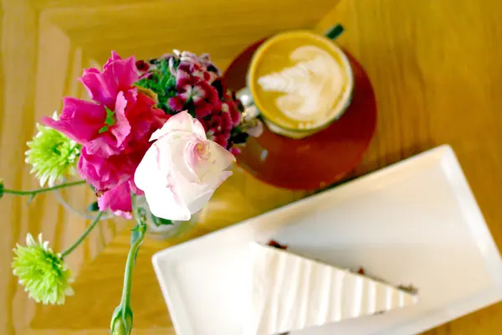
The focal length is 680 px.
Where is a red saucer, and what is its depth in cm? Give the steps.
Pixel: (314, 148)
Opposite edges: (247, 143), (372, 135)
Size in pixels = √((372 − 247)² + (143 − 135)²) = 125 px
Actual size ≈ 11.4 cm
Distance = focal length × actual size ÷ size in pixels = 680 × 11.4 ÷ 125 = 62.0 cm
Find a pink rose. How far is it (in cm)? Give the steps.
Pixel: (181, 168)
Opposite edges: (163, 218), (198, 121)
Size in pixels = √((198 − 163)² + (218 − 121)²) = 103 px
Actual size ≈ 5.9 cm
Distance = focal length × actual size ÷ size in pixels = 680 × 5.9 ÷ 103 = 39.0 cm
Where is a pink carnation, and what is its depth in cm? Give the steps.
Pixel: (111, 130)
Opposite edges: (110, 208), (113, 53)
Size in pixels = √((113 − 110)² + (208 − 53)²) = 155 px
Actual size ≈ 9.6 cm
Distance = focal length × actual size ÷ size in pixels = 680 × 9.6 ÷ 155 = 42.1 cm
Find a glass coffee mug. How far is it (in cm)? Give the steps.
Pixel: (298, 82)
Opposite edges: (246, 119), (342, 51)
Size in pixels = √((342 − 246)² + (119 − 51)²) = 118 px
Actual size ≈ 10.0 cm
Distance = focal length × actual size ÷ size in pixels = 680 × 10.0 ÷ 118 = 57.6 cm
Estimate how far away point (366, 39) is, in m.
0.63
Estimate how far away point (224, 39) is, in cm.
63.3
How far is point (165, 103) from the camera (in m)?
0.46
